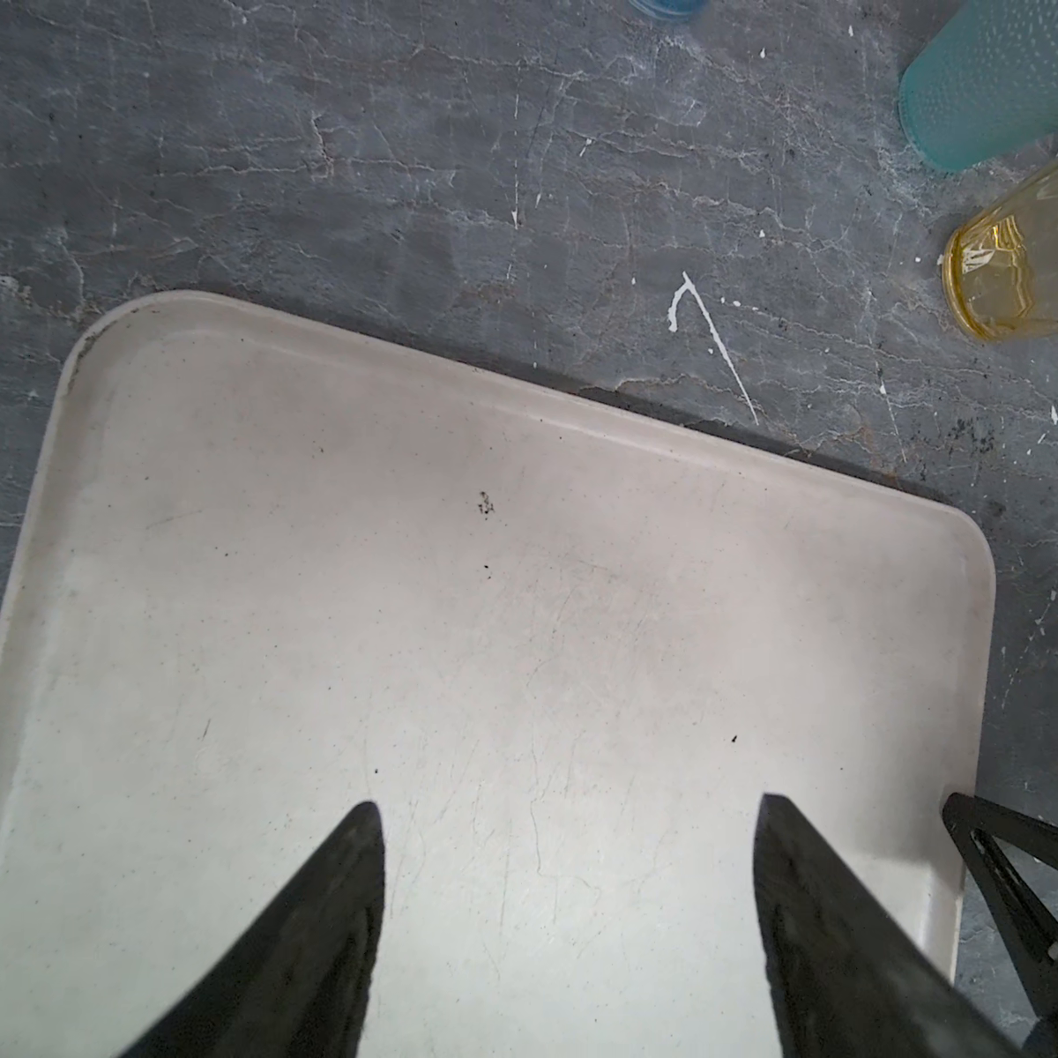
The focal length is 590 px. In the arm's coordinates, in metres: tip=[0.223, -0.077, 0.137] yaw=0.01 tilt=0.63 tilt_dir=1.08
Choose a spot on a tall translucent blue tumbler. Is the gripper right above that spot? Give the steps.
Tall translucent blue tumbler: at (1023, 68)
Going straight down, the gripper lands at: (446, 681)
Error right in the image ≈ 0.224 m
Error up in the image ≈ 0.232 m
Image right, in the arm's axes = (cos(yaw), sin(yaw)) = (cos(0.01), sin(0.01)) = (1.000, 0.010)
Image up, in the arm's axes = (-sin(yaw), cos(yaw)) = (-0.010, 1.000)
Move = error right · image right + error up · image up = 0.224 · (1.000, 0.010) + 0.232 · (-0.010, 1.000) = (0.222, 0.234) m
Target = tip + move = (0.223, -0.077) + (0.222, 0.234) = (0.445, 0.157) m
Length of the move = √(0.222² + 0.234²) = 0.323 m
Lined up (within 0.02 m)? 0.323 ≥ 0.02, so no
